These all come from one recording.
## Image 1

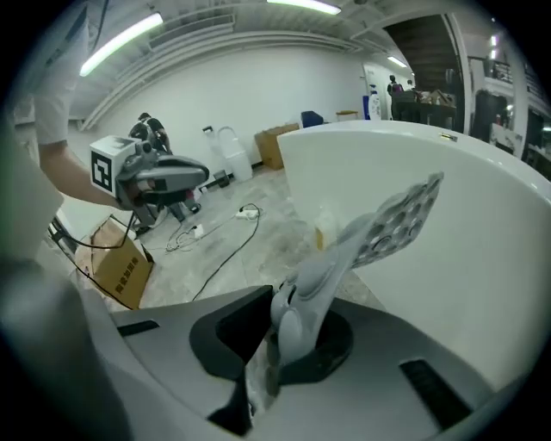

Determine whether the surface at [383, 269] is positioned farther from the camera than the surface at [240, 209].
No

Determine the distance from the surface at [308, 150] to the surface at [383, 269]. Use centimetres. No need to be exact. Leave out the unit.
52

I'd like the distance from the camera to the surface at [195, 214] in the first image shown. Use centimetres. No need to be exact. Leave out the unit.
166

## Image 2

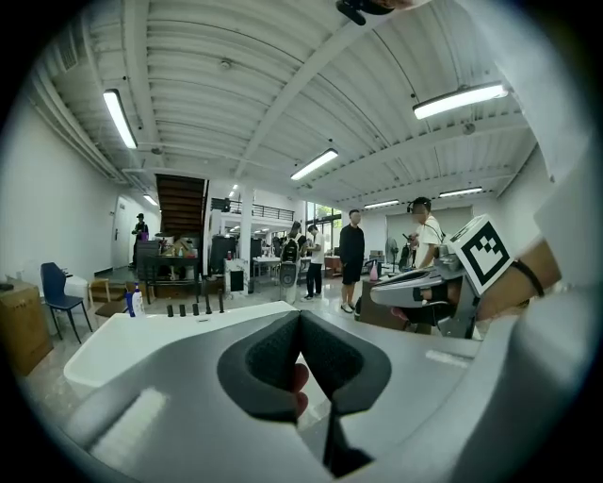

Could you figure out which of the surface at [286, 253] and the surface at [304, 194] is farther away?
surface at [304, 194]

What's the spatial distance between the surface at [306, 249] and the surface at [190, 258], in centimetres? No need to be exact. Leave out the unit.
223

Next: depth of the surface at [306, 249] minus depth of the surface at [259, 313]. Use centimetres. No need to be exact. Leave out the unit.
163

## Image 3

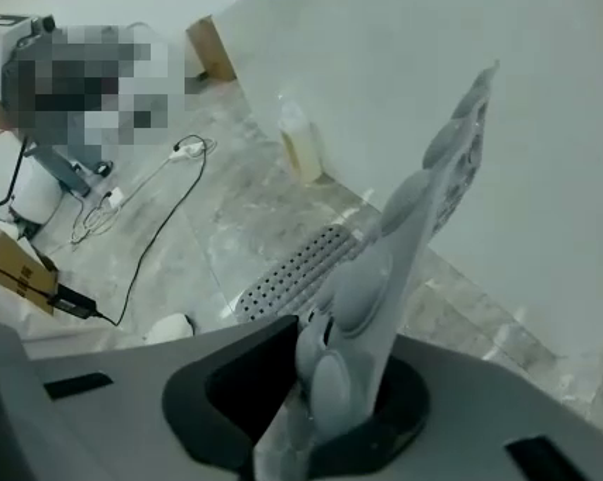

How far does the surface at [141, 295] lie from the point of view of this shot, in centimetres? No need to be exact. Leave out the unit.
66

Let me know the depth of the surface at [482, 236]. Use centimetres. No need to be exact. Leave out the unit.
33

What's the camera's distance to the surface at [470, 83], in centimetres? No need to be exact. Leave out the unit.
18

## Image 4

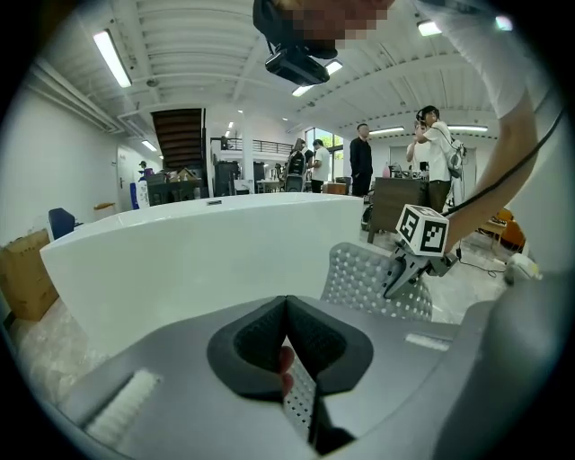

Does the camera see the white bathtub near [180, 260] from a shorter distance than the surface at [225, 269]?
Yes

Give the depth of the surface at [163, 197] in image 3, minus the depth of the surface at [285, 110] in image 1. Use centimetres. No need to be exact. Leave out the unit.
-132

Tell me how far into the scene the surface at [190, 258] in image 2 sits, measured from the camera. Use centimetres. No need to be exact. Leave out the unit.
226

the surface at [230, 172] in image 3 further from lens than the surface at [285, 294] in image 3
Yes

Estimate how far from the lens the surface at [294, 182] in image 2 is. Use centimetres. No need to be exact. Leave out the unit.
388

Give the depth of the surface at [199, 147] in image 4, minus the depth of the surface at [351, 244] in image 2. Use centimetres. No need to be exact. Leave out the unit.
109

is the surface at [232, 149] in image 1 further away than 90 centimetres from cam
Yes

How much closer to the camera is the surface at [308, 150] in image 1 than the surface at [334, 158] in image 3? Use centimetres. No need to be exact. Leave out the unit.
11

